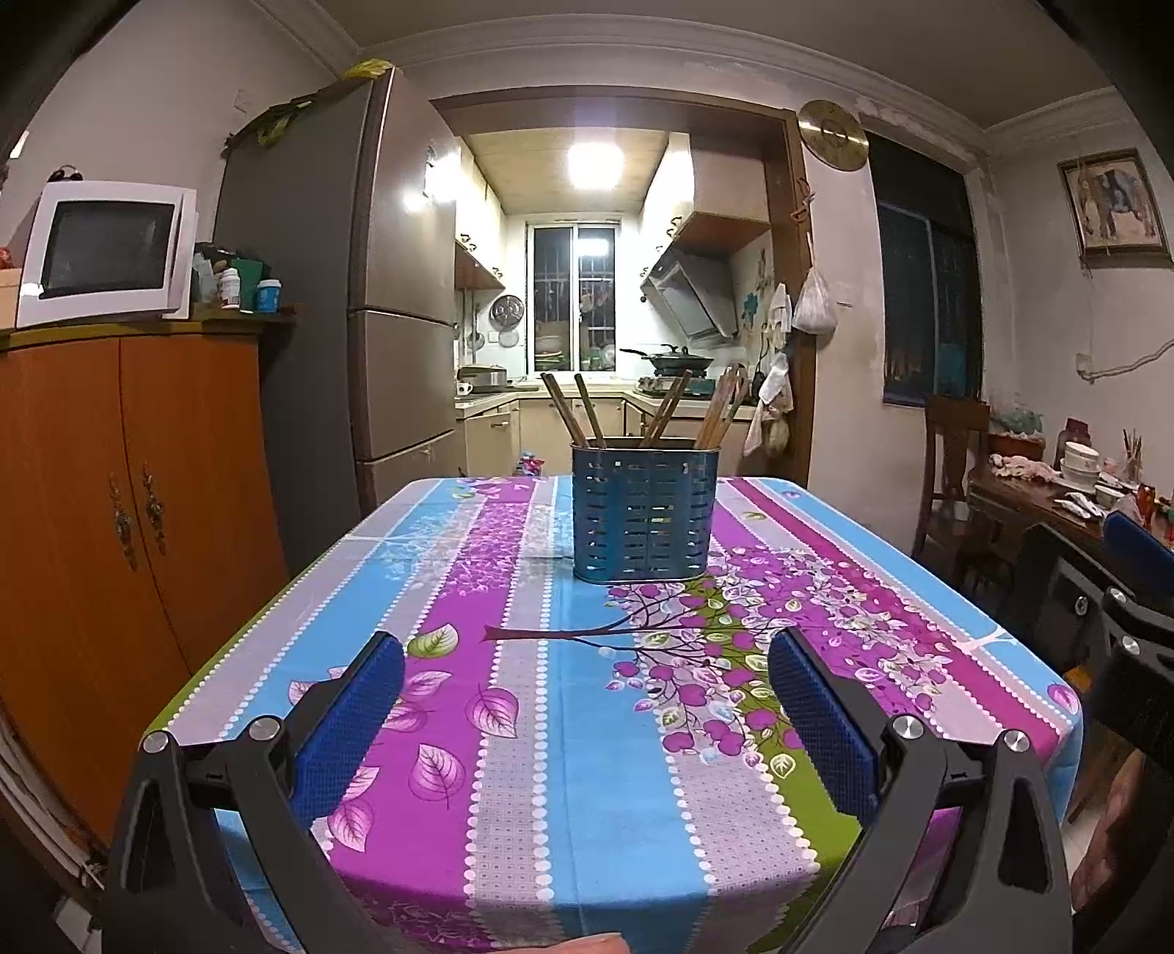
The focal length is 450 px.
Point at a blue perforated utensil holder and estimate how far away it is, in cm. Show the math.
Position in the image: (644, 512)
Opposite edges: (573, 510), (712, 510)
Size in pixels = 712 - 573 = 139 px
Real size ≈ 14.2 cm
Depth = focal length × real size / size in pixels = 450 × 14.2 / 139 = 46.0 cm
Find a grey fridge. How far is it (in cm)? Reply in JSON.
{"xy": [353, 316], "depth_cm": 86.2}
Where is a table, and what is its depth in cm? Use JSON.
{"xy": [514, 734], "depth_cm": 26.2}
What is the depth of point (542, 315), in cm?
362.4
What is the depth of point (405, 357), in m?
1.065
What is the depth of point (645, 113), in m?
1.342
